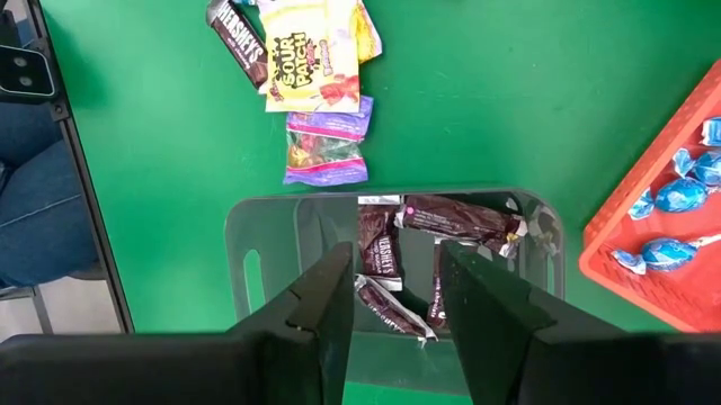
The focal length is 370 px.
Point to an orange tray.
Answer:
[630,243]

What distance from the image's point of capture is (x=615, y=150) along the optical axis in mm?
234

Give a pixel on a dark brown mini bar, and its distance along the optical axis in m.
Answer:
(237, 42), 0.293 m

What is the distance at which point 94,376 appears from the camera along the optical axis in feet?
0.116

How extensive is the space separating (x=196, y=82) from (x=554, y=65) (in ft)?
0.925

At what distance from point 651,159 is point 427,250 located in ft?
0.482

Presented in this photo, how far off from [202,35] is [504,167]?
0.879 ft

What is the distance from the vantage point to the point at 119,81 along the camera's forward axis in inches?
13.61

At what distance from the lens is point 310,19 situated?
0.262 metres

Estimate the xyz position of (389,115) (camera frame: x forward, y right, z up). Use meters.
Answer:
(0.274, 0.022, 0.064)

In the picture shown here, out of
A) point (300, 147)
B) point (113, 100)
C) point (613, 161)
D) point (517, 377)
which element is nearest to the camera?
point (517, 377)

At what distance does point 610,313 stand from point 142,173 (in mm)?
410

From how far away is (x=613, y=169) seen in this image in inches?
9.28

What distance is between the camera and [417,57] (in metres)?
0.262

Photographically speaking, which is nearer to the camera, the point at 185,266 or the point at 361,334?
the point at 361,334

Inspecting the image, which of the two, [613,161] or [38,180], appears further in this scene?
[38,180]

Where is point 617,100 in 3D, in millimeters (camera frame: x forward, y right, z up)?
(229, 163, 63)

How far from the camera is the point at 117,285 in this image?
392 mm

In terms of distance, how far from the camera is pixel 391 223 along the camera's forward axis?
0.272 m
